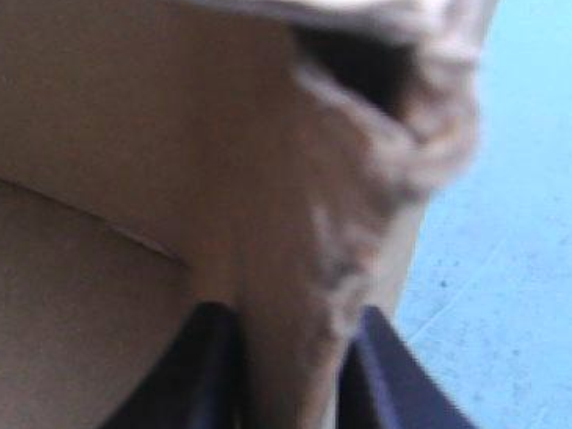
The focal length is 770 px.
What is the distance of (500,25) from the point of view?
1.110 ft

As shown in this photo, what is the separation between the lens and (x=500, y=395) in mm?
251

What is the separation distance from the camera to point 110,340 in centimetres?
24.1

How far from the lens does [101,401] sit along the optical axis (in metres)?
0.23

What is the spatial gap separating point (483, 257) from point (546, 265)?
0.072 feet

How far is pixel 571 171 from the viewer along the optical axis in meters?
0.30

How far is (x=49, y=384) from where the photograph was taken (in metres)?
0.23

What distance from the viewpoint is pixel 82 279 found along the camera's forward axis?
25.0cm

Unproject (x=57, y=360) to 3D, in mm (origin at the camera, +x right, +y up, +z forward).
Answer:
(-69, -44, 238)

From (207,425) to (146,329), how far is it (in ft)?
0.52

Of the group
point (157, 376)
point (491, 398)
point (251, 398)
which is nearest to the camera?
point (157, 376)

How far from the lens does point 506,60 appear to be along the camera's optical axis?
0.33 metres

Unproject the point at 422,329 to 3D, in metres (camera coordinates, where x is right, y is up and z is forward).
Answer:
(0.045, -0.038, 0.262)

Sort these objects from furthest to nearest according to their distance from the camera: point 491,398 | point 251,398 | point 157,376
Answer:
point 491,398 > point 251,398 > point 157,376

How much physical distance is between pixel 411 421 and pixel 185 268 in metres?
0.17

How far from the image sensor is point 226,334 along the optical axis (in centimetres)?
10.7

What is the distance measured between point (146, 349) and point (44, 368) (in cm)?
3.1

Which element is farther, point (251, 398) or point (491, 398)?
point (491, 398)

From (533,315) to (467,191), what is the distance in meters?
0.05

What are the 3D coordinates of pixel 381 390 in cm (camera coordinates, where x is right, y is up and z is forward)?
(1.1, -2.1, 9.3)

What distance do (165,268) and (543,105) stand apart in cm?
16.9

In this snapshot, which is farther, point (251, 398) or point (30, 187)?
point (30, 187)
